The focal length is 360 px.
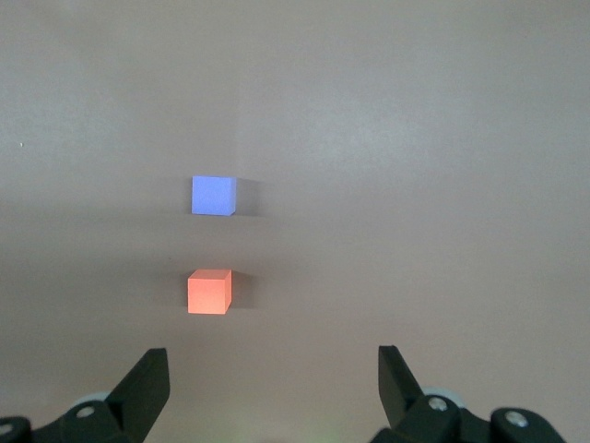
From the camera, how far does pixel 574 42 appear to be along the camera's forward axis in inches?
22.77

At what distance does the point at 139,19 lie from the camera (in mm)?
579

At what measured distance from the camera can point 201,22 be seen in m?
0.579

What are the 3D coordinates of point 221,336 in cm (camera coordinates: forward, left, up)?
(66.7, 14.2, -21.2)

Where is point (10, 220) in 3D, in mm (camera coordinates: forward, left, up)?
(633, 514, 5)

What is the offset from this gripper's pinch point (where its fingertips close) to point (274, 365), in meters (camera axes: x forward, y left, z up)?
(0.512, 0.033, -0.210)

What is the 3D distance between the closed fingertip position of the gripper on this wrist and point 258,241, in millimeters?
478

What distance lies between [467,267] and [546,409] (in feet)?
1.093

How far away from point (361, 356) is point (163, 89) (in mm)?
593

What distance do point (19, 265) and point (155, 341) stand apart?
0.281m

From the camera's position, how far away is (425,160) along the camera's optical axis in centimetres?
61.2

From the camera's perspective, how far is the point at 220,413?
27.28 inches

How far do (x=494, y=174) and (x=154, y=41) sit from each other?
24.33 inches

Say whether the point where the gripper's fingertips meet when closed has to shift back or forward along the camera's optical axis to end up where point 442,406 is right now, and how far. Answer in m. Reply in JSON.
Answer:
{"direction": "back", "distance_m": 0.061}

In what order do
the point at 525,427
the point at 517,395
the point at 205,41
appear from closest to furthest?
the point at 525,427 → the point at 205,41 → the point at 517,395

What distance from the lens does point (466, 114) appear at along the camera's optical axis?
0.599 meters

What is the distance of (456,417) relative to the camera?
0.326 feet

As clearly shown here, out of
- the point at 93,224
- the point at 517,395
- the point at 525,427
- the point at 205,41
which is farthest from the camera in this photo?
the point at 517,395

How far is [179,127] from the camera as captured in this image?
23.88 inches

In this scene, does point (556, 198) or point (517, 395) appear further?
point (517, 395)

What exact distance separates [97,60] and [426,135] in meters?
0.567

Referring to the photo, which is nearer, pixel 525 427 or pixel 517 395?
pixel 525 427

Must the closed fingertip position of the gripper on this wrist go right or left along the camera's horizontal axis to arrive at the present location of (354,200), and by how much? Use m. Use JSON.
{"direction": "right", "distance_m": 0.111}

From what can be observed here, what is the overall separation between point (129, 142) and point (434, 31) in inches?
21.38

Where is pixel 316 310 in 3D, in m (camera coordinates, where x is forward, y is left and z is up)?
(0.657, -0.036, -0.161)

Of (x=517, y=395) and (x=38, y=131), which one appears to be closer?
(x=38, y=131)

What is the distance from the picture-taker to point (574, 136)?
0.602m
